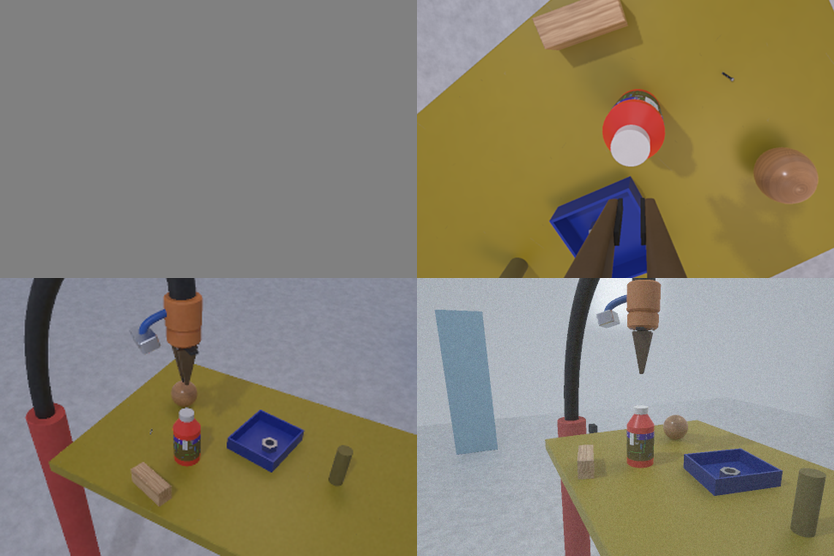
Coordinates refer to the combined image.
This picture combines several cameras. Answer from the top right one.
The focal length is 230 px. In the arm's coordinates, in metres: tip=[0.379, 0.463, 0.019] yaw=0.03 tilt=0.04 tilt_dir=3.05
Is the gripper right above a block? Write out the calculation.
Block: pixel (580, 20)
Where the gripper would land: (638, 148)
Gap right in the image ≈ -0.060 m
Gap up in the image ≈ 0.103 m
Image right, in the arm's axes = (cos(yaw), sin(yaw)) = (cos(0.03), sin(0.03)) = (1.000, 0.030)
Image up, in the arm's axes = (-sin(yaw), cos(yaw)) = (-0.030, 1.000)
Move = gap right × image right + gap up × image up = -0.060 × (1.000, 0.030) + 0.103 × (-0.030, 1.000) = (-0.063, 0.101) m
Target = tip + move = (0.379, 0.463) + (-0.063, 0.101) = (0.316, 0.564) m
Distance to move = √((-0.063)² + 0.101²) = 0.119 m
Lined up (within 0.02 m)? 0.119 ≥ 0.02, so no
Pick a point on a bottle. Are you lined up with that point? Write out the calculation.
Bottle: pixel (634, 128)
Where the gripper would land: (638, 148)
Gap right in the image ≈ -0.004 m
Gap up in the image ≈ 0.015 m
Image right, in the arm's axes = (cos(yaw), sin(yaw)) = (cos(0.03), sin(0.03)) = (1.000, 0.030)
Image up, in the arm's axes = (-sin(yaw), cos(yaw)) = (-0.030, 1.000)
Move = gap right × image right + gap up × image up = -0.004 × (1.000, 0.030) + 0.015 × (-0.030, 1.000) = (-0.004, 0.015) m
Target = tip + move = (0.379, 0.463) + (-0.004, 0.015) = (0.375, 0.478) m
Distance to move = √((-0.004)² + 0.015²) = 0.016 m
Lined up (within 0.02 m)? 0.016 < 0.02, so yes
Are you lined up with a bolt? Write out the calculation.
Bolt: pixel (728, 77)
Where the gripper would land: (638, 148)
Gap right in the image ≈ 0.103 m
Gap up in the image ≈ 0.043 m
Image right, in the arm's axes = (cos(yaw), sin(yaw)) = (cos(0.03), sin(0.03)) = (1.000, 0.030)
Image up, in the arm's axes = (-sin(yaw), cos(yaw)) = (-0.030, 1.000)
Move = gap right × image right + gap up × image up = 0.103 × (1.000, 0.030) + 0.043 × (-0.030, 1.000) = (0.102, 0.046) m
Target = tip + move = (0.379, 0.463) + (0.102, 0.046) = (0.481, 0.509) m
Distance to move = √(0.102² + 0.046²) = 0.112 m
Lined up (within 0.02 m)? 0.112 ≥ 0.02, so no
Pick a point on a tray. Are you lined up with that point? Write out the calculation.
Tray: pixel (581, 222)
Where the gripper would land: (638, 148)
Gap right in the image ≈ -0.093 m
Gap up in the image ≈ -0.167 m
Image right, in the arm's axes = (cos(yaw), sin(yaw)) = (cos(0.03), sin(0.03)) = (1.000, 0.030)
Image up, in the arm's axes = (-sin(yaw), cos(yaw)) = (-0.030, 1.000)
Move = gap right × image right + gap up × image up = -0.093 × (1.000, 0.030) + (-0.167) × (-0.030, 1.000) = (-0.088, -0.170) m
Target = tip + move = (0.379, 0.463) + (-0.088, -0.170) = (0.291, 0.293) m
Distance to move = √((-0.088)² + (-0.170)²) = 0.191 m
Lined up (within 0.02 m)? 0.191 ≥ 0.02, so no
